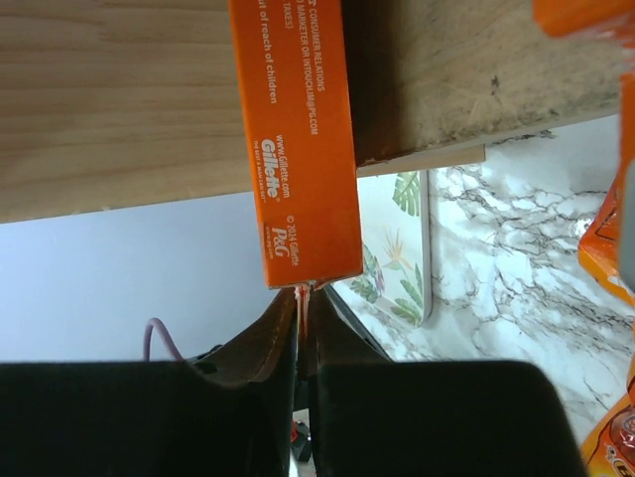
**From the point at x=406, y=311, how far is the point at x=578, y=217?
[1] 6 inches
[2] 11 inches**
2

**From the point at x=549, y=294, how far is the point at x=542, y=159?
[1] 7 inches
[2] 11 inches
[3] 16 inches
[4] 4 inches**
4

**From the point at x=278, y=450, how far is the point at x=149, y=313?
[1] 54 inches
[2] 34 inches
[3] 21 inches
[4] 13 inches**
2

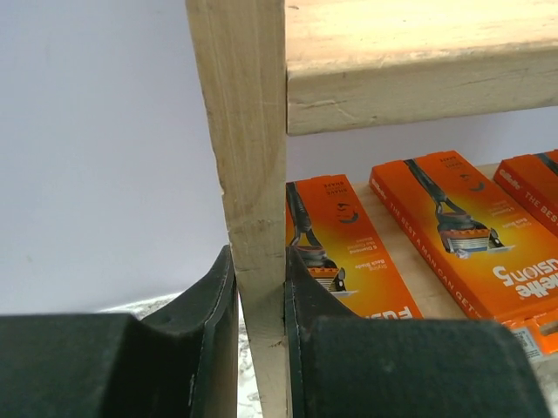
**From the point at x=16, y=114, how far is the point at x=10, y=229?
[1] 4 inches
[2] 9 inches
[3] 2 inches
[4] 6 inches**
4

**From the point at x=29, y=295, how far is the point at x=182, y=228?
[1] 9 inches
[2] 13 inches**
1

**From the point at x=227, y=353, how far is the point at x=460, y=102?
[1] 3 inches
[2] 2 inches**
1

